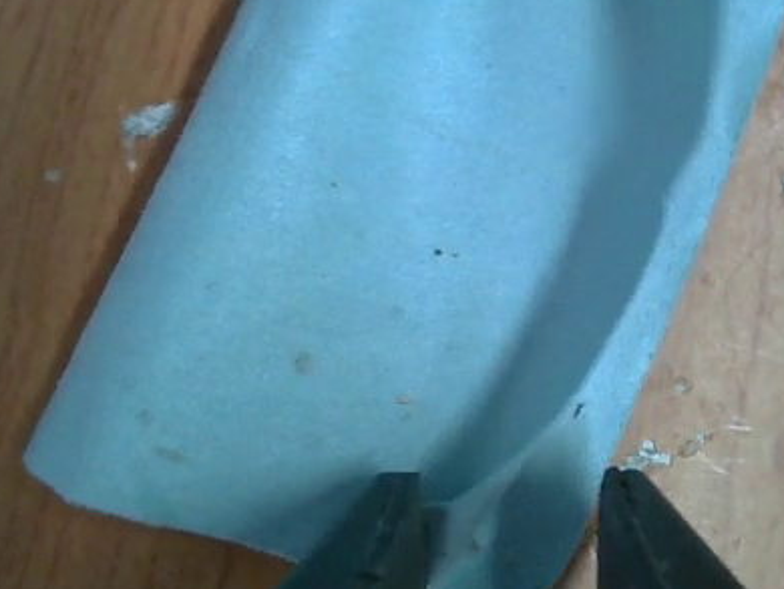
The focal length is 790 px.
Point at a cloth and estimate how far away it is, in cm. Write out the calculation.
Pixel: (447, 193)
Edge pixels: (233, 28), (710, 221)
Apparent size = √((710 - 233)² + (221 - 28)²) = 515 px
Actual size ≈ 6.4 cm
Distance from the camera = focal length · actual size / apparent size = 790 · 6.4 / 515 = 9.8 cm
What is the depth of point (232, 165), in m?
0.088
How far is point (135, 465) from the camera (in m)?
0.085
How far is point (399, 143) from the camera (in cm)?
9.5
